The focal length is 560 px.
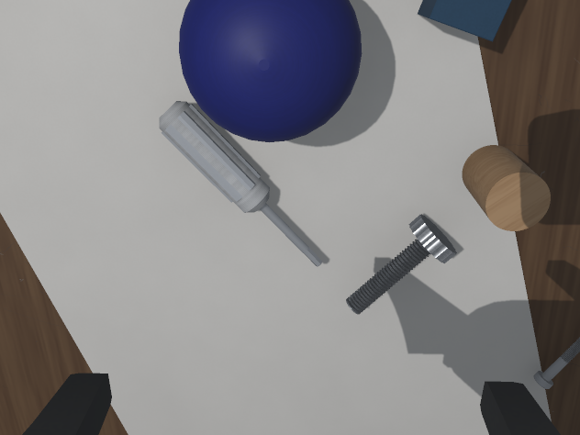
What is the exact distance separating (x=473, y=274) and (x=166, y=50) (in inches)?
7.01

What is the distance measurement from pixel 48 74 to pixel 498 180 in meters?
0.194

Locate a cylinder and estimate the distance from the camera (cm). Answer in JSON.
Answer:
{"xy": [506, 188], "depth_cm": 21.9}

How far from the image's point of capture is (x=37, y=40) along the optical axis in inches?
9.37

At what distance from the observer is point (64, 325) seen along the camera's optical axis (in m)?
0.298

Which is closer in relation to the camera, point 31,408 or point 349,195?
point 349,195

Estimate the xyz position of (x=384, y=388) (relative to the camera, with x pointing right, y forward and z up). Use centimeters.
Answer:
(5.1, 30.6, -9.3)

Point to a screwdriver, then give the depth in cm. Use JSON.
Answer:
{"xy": [223, 165], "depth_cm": 24.0}

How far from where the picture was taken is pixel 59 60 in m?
0.241

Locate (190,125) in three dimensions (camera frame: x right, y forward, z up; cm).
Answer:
(-4.2, 23.4, 3.8)

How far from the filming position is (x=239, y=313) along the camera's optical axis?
29.0 cm

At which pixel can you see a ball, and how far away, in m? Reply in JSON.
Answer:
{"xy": [270, 61], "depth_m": 0.174}

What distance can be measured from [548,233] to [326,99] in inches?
5.71

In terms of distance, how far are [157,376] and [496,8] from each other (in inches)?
9.58

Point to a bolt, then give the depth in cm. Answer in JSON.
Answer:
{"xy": [404, 262], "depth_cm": 25.8}

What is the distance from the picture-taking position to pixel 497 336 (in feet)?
0.953

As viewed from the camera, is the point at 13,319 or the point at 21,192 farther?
the point at 13,319

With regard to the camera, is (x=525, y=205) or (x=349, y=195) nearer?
(x=525, y=205)

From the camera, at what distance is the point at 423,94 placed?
242 millimetres

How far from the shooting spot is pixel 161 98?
0.808ft

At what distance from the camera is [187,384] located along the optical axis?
0.309 metres
